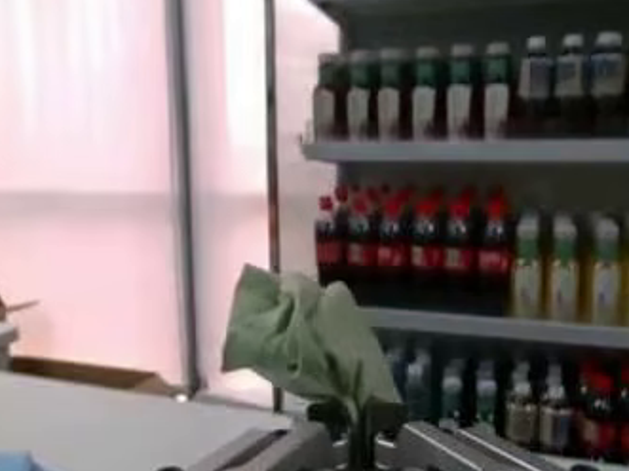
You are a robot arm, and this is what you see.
quick q: the point at (386, 80) under 0.6 meters from the cam?
No

is the point at (185, 177) nearer to camera compared to the point at (540, 63)
No

Check whether the point at (38, 48) lies at a greater depth than the point at (576, 299).
Yes

What's the distance from my viewpoint to the point at (500, 187)?
1.49 meters

What distance is the point at (59, 285) from the camera at?
2.47 meters

